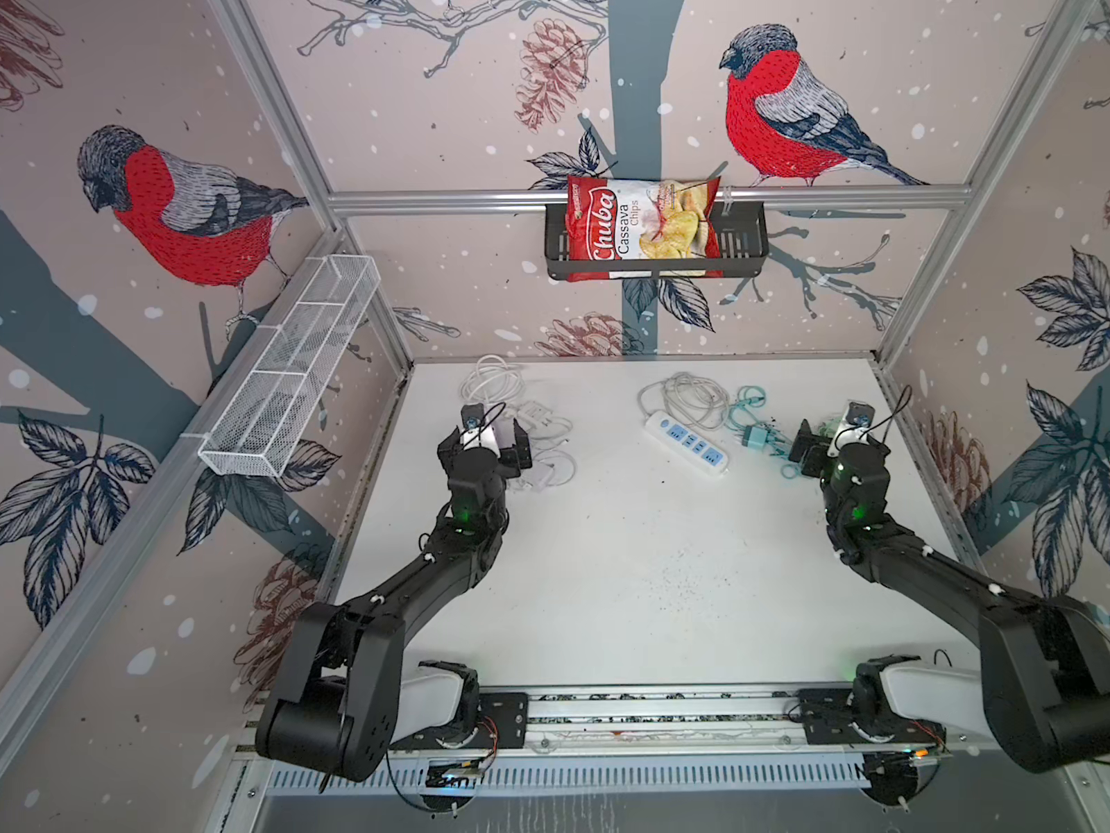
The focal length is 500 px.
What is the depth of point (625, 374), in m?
1.22
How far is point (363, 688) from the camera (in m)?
0.42
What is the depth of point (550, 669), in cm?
82.4
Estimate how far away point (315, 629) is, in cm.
43.7
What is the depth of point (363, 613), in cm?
46.3
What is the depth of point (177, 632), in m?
0.64
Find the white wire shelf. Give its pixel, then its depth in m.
(262, 421), 0.723 m
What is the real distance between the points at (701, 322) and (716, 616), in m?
0.68
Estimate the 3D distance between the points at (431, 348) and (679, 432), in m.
0.66
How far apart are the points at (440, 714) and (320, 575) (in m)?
0.48
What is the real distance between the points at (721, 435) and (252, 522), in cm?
85.7
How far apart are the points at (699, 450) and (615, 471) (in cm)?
18.0
